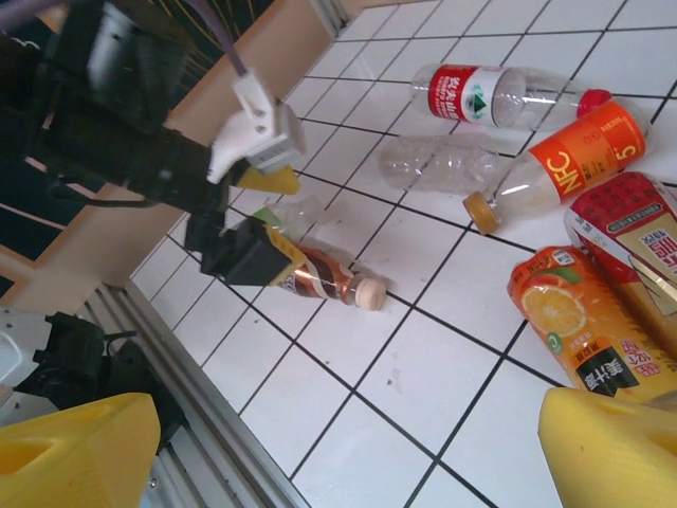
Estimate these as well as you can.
Depth of the red label @ x=450, y=92 minus depth of the orange juice bottle @ x=577, y=328?
20.2 centimetres
Which one is closer up, the spot at pixel x=122, y=141 or the spot at pixel x=357, y=460?
the spot at pixel x=122, y=141
Tell me if the spot at pixel x=368, y=170 is farther away than the spot at pixel x=116, y=277.
no
distance from the orange juice bottle @ x=577, y=328 to the red label @ x=450, y=92?
31.3 centimetres
How far off is the spot at pixel x=391, y=394 from whoever took this picture?
37.6 centimetres
Which one is less deep in the scene, the spot at pixel x=237, y=409 or the spot at pixel x=230, y=303?
the spot at pixel x=237, y=409
How far is the spot at pixel x=230, y=303 to the spot at pixel x=357, y=460?
27.9 centimetres
